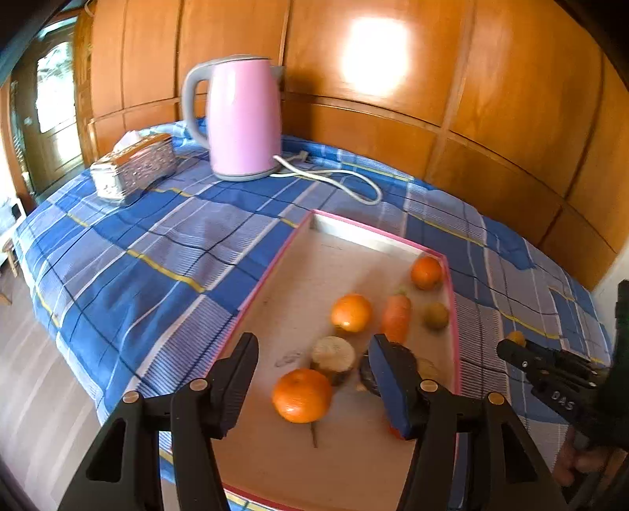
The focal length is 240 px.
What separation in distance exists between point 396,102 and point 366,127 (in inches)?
3.73

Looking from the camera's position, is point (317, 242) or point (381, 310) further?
point (317, 242)

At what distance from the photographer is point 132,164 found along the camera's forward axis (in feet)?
1.055

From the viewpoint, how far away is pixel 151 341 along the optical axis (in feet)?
0.577

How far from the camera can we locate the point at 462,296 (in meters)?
0.280

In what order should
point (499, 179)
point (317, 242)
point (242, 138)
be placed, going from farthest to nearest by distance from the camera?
1. point (499, 179)
2. point (242, 138)
3. point (317, 242)

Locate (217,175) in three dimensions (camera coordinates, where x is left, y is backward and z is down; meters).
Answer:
(0.186, -0.421, -0.193)

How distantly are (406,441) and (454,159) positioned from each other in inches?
21.35

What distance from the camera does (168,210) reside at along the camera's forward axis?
1.105ft

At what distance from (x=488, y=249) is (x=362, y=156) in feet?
1.124

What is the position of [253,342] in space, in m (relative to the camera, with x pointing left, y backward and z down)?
(0.027, -0.105, 0.031)

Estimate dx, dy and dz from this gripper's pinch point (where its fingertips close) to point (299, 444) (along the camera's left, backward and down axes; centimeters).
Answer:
(0.9, -1.2, 8.8)

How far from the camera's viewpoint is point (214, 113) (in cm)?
33.4

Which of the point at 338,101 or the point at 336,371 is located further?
the point at 338,101

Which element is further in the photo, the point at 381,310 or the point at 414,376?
the point at 381,310

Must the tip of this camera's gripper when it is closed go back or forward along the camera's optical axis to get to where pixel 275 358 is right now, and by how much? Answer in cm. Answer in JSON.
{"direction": "forward", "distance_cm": 6.0}

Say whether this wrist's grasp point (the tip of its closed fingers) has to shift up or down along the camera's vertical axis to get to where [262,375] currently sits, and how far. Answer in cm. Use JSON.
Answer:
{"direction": "down", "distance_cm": 4.6}

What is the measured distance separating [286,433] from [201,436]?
0.397 feet

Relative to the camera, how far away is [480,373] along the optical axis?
0.198 metres

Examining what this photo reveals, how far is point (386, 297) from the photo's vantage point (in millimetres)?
256

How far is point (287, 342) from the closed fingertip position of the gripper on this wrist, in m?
0.079

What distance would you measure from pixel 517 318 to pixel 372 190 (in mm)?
347

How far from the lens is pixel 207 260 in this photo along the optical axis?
10.32 inches

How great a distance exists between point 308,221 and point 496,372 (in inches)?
11.70

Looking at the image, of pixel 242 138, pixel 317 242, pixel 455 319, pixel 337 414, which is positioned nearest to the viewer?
pixel 337 414

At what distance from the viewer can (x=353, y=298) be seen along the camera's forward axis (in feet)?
0.680

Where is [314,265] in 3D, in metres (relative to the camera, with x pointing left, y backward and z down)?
(-0.003, -0.274, -0.009)
